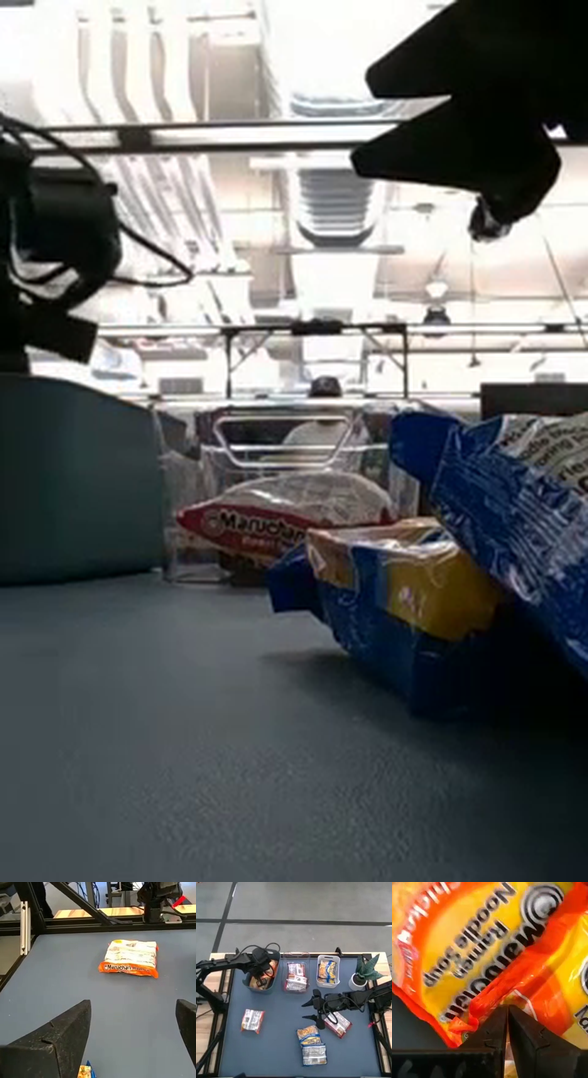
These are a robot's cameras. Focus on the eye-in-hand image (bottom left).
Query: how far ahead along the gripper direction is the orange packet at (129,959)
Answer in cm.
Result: 28 centimetres
